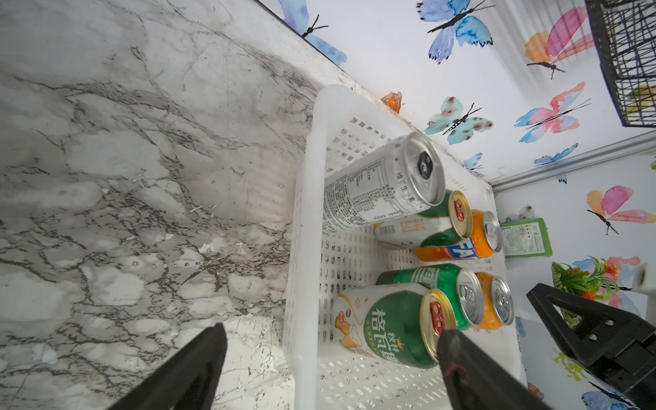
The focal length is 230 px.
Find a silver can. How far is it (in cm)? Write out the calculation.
Position in the image: (393, 184)
Endpoints: (366, 155), (390, 218)
Apparent size = √((390 - 366)² + (218 - 155)²) = 67 px
Actual size ≈ 5.0 cm
Distance = focal length · actual size / apparent size = 230 · 5.0 / 67 = 17.2 cm
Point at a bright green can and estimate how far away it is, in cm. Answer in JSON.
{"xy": [449, 278], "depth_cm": 23.4}
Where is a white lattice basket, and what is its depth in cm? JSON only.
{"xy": [336, 262], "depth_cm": 28.4}
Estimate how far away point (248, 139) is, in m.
0.25
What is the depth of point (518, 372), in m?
0.29
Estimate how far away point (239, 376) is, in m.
0.20
